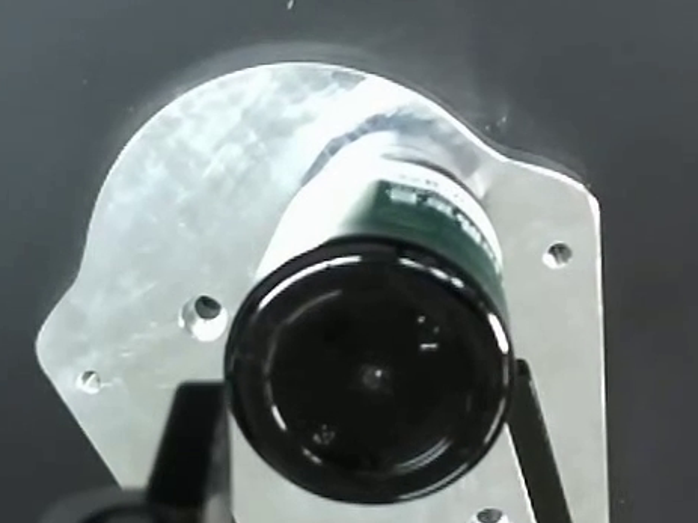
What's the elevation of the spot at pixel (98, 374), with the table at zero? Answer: 0.8 inches
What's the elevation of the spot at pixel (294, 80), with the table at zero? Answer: 0.7 inches
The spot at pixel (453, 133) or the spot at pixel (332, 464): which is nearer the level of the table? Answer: the spot at pixel (453, 133)
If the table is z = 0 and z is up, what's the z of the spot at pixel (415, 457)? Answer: 5.4 inches
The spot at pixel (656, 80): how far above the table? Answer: 0.0 inches
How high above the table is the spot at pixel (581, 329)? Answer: 0.8 inches
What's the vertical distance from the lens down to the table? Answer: 13.8 inches
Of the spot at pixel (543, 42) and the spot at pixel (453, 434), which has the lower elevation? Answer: the spot at pixel (543, 42)
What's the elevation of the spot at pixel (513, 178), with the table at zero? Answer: 0.8 inches
